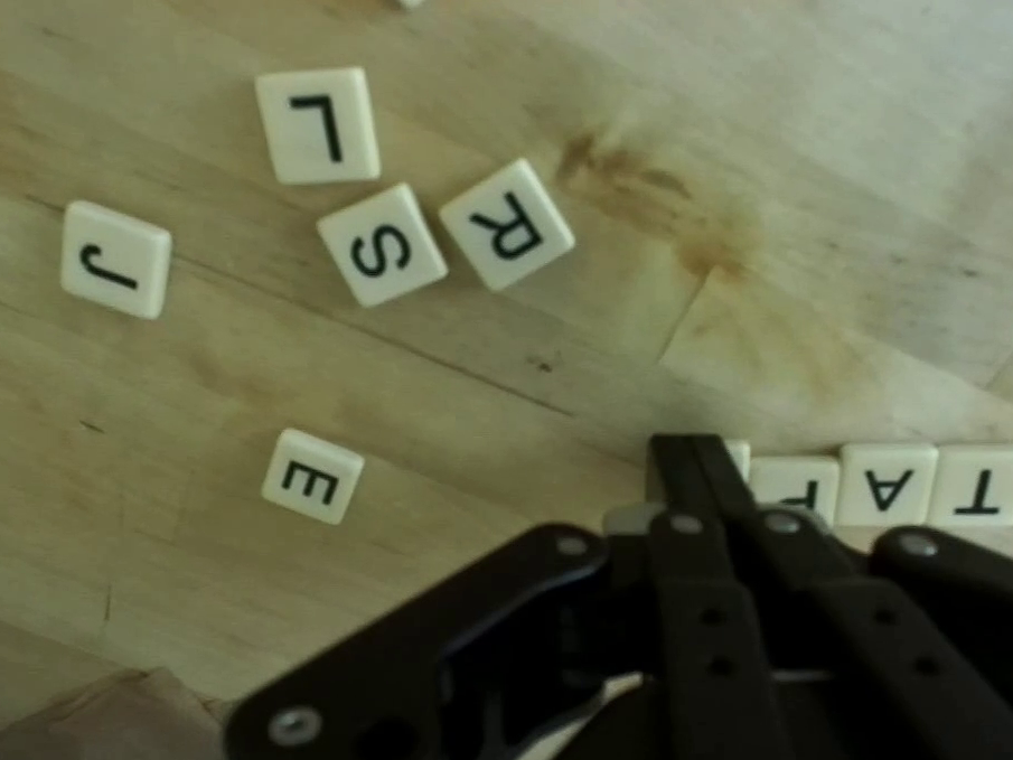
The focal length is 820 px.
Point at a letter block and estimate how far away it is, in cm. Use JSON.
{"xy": [316, 468], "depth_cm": 17.8}
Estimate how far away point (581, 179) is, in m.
0.148
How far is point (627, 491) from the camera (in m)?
0.181
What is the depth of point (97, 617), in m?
0.210
